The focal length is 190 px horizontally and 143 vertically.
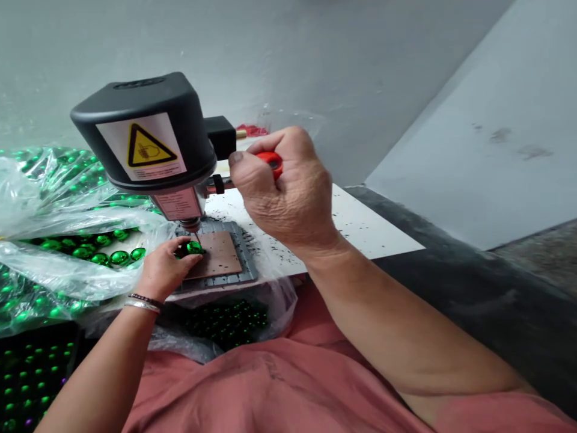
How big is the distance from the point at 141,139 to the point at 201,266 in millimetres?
287

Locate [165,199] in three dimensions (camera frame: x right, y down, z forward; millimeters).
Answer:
(-109, -21, 150)

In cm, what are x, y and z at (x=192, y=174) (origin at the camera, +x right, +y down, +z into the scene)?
(-6.4, -4.0, 12.0)

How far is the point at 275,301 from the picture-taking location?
37.3cm

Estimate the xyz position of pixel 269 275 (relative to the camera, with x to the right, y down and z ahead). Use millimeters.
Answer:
(-30, 137, 347)

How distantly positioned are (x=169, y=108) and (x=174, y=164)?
3.9 cm

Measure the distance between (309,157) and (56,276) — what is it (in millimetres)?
404

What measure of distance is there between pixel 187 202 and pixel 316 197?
0.115 metres

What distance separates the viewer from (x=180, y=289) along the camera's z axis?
278mm

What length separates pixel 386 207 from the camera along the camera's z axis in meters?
1.636

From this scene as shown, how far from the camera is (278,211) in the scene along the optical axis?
132mm

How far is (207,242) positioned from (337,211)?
317 millimetres

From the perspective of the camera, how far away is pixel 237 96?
699 mm

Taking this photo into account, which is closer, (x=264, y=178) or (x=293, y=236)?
(x=264, y=178)

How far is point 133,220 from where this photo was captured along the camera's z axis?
0.968 ft

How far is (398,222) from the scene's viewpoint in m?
1.554

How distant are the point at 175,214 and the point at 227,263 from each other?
0.181m

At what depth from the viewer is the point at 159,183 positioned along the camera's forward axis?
10.9 centimetres

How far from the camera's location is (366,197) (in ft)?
5.645
